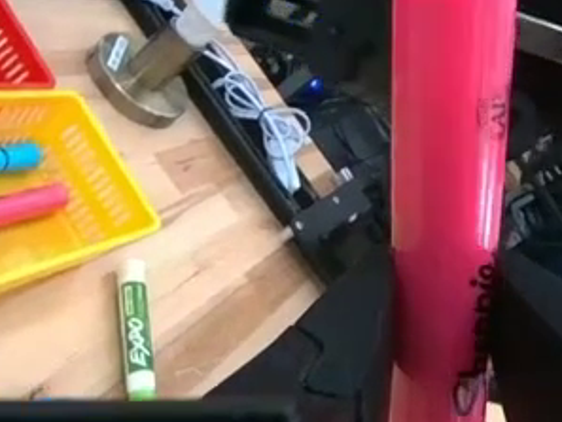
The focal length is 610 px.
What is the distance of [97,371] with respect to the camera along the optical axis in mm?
404

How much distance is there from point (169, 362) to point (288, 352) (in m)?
0.397

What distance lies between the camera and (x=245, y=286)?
1.808 feet

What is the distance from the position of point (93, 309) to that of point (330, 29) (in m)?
0.315

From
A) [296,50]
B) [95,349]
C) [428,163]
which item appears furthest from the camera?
[95,349]

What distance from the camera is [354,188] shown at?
707mm

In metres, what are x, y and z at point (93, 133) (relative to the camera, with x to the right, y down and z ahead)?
(-0.124, -0.053, 0.439)

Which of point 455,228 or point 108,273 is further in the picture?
point 108,273

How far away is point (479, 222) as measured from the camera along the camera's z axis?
0.091 metres

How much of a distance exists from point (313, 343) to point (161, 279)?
16.80 inches

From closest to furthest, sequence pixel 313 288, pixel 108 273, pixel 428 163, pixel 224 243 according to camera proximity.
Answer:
pixel 428 163, pixel 108 273, pixel 224 243, pixel 313 288

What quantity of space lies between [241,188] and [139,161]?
4.74 inches

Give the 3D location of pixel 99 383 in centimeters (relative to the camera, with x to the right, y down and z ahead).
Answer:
(-10.7, 10.3, 40.1)

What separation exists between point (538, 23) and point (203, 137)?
1.636 feet

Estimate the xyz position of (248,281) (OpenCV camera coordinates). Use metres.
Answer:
(-0.026, 0.061, 0.559)

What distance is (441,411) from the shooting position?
101mm

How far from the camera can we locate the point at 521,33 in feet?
0.536

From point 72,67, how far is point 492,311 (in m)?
0.522

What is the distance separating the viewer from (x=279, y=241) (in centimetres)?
62.8

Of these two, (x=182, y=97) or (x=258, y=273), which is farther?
(x=182, y=97)

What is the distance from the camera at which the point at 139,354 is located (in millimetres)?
414

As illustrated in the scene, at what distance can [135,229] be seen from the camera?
1.401 feet

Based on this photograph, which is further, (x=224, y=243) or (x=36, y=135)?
(x=224, y=243)
